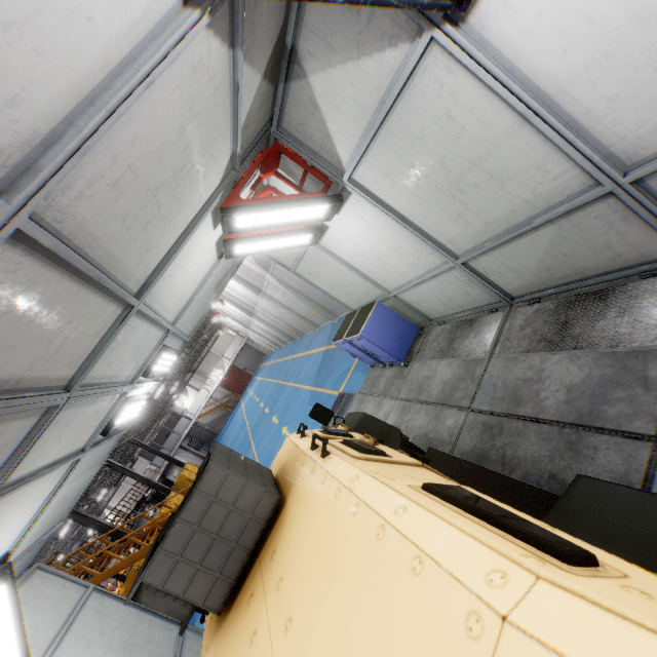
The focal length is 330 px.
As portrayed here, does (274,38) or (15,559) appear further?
(15,559)

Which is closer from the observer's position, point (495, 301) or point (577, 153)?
point (577, 153)

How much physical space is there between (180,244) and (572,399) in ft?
13.8

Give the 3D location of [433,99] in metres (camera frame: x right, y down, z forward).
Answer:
(0.90, -1.95, 2.80)

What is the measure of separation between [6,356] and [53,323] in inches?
13.4

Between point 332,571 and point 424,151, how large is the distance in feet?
11.5

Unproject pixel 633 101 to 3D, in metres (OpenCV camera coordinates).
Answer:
(2.02, -1.50, 2.17)

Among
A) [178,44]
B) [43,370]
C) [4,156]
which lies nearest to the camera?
[4,156]

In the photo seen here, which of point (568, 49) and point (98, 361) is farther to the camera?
point (98, 361)

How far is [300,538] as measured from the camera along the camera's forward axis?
5.52ft

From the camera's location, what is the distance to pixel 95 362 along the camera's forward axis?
3.21m

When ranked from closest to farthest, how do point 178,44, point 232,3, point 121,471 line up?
point 178,44
point 232,3
point 121,471

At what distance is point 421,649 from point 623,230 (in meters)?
3.68

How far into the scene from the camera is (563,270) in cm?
375

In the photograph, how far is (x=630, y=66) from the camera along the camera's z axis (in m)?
2.04

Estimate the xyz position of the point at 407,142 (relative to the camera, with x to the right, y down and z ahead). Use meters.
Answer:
(0.79, -1.87, 3.29)

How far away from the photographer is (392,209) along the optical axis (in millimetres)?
4281

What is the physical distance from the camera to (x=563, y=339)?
360 centimetres

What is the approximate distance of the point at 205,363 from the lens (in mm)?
52062

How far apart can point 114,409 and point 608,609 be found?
5655 millimetres

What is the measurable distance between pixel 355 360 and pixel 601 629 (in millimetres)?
9790

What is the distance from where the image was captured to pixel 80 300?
2.43m

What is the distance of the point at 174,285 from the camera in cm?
424
